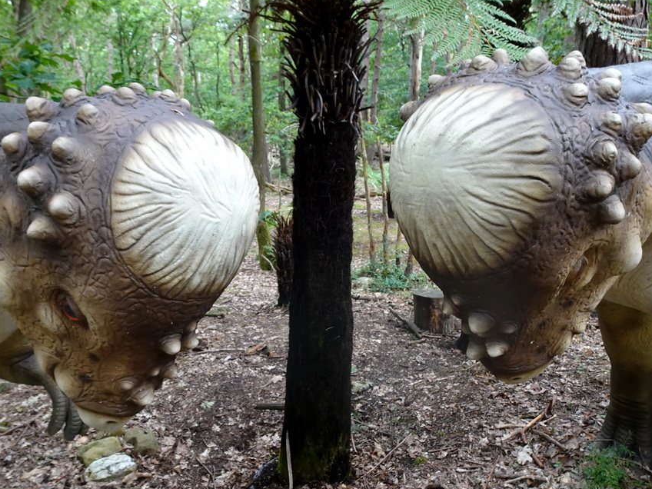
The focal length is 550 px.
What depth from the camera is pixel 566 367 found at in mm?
4214

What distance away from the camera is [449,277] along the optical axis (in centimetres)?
121

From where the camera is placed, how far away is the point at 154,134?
1236mm

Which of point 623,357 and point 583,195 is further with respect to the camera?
point 623,357

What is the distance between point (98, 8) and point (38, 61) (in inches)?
73.8

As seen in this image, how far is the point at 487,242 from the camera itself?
3.66 ft

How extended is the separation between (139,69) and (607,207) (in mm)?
14286

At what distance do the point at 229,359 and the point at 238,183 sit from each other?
12.1 ft

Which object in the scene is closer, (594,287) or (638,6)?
(594,287)

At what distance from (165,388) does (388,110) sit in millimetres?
11901

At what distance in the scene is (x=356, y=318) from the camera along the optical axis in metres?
5.80

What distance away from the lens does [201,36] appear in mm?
17678

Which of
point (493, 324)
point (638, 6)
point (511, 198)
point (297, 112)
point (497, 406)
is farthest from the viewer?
point (497, 406)

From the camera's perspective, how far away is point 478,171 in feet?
3.53

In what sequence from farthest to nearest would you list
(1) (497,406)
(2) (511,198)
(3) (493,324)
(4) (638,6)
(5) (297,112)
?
(1) (497,406) > (4) (638,6) > (5) (297,112) > (3) (493,324) > (2) (511,198)

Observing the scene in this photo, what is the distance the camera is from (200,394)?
405cm

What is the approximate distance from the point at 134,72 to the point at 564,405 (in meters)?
12.9

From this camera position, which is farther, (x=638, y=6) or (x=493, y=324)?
(x=638, y=6)

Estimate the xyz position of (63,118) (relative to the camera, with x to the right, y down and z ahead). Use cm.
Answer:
(-64, -31, 132)

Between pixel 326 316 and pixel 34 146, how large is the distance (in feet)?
5.63

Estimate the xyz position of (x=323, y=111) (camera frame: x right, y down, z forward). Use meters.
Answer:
(-0.01, -0.58, 2.39)

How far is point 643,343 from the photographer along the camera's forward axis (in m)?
2.58

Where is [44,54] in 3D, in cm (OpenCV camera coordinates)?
(-159, -107, 304)
